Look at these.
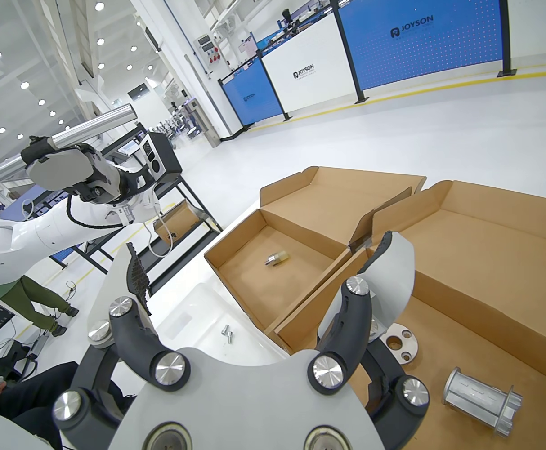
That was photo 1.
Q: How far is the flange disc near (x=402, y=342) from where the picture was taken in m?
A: 0.30
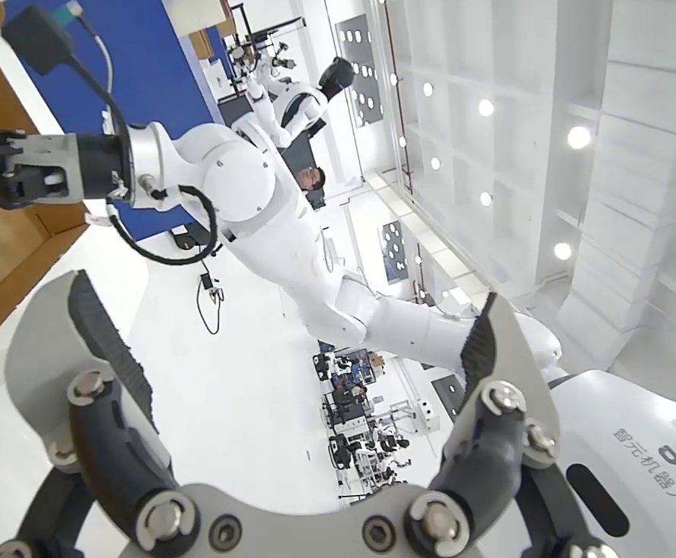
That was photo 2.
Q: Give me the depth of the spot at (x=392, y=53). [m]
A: 6.74
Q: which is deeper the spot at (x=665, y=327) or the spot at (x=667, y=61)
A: spot at (x=665, y=327)
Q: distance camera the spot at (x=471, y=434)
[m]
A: 0.08
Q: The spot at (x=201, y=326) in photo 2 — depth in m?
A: 2.65
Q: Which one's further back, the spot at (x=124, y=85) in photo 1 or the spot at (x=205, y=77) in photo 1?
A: spot at (x=124, y=85) in photo 1
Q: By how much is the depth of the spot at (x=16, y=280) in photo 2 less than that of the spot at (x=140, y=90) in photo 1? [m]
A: 3.86
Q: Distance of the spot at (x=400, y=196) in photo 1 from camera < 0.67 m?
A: yes
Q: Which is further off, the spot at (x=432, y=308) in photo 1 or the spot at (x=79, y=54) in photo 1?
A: spot at (x=79, y=54) in photo 1
